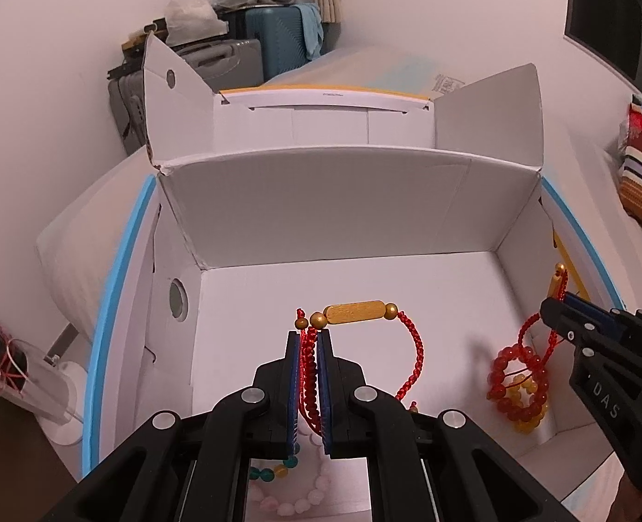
Operator: Work out how far the open white cardboard box seen at (332, 210) is from the camera's viewpoint. A rough figure will do.
Robot: 23 centimeters.
Operator: Give the range difference of the spot at pixel (252, 76) relative to the spot at pixel (144, 394). A rough figure will do.
Robot: 64 centimeters.
Operator: Compare the depth of the spot at pixel (394, 335) and the spot at pixel (463, 237). Which is farther?
Robot: The spot at pixel (463, 237).
Operator: camera to the spot at pixel (154, 324) distance pls
A rough figure will do.
Robot: 15 centimeters.
Operator: Determine the distance from the spot at pixel (252, 76) to the open white cardboard box seen at (332, 210). A rough figure will do.
Robot: 80 centimeters.
Operator: How far from the spot at pixel (394, 335) is the spot at pixel (463, 237)? A rough figure will do.
Robot: 13 centimeters.
Operator: Along the viewing direction, how far away is the spot at pixel (386, 281)? A rough figure will do.
Robot: 26 centimeters.
Operator: The spot at pixel (190, 438) — depth? A rough figure will do.
Robot: 6 centimeters.
